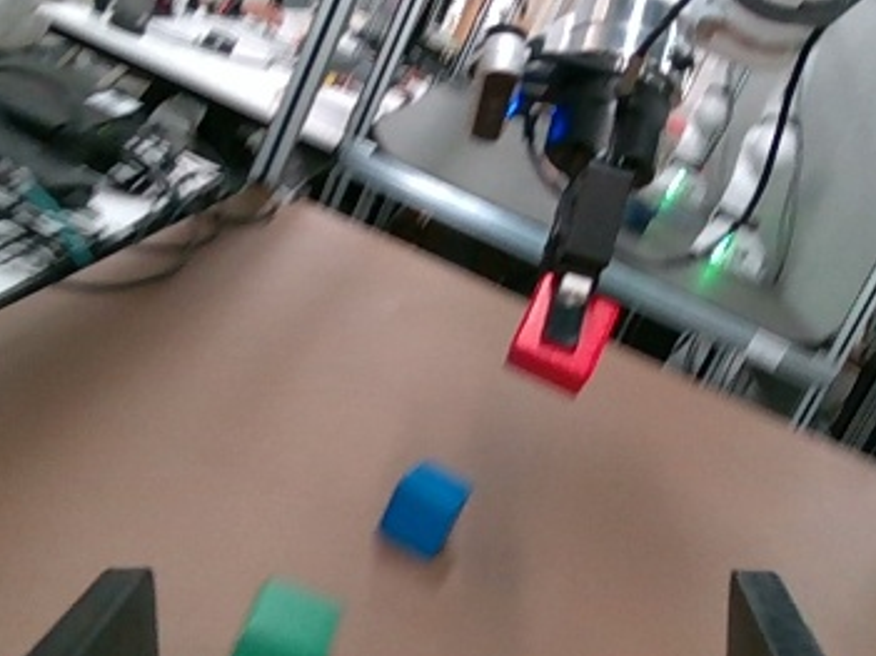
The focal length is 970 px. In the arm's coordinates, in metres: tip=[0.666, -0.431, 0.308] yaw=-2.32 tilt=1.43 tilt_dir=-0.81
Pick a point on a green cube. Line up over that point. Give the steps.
Green cube: pixel (285, 639)
Going straight down, the gripper lands: below the picture
Offset right in the picture ≈ -0.003 m
Offset up in the picture ≈ 0.306 m
Picture right, in the arm's axes = (cos(yaw), sin(yaw)) = (cos(-2.32), sin(-2.32)) = (-0.681, -0.732)
Picture up, in the arm's axes = (-sin(yaw), cos(yaw)) = (0.732, -0.681)
Move = offset right · picture right + offset up · picture up = -0.003 · (-0.681, -0.732) + 0.306 · (0.732, -0.681) = (0.226, -0.206) m
Target = tip + move = (0.666, -0.431) + (0.226, -0.206) = (0.892, -0.637) m
Distance to move = √(0.226² + (-0.206)²) = 0.306 m
Lined up already (within 0.02 m)? 0.306 ≥ 0.02, so no
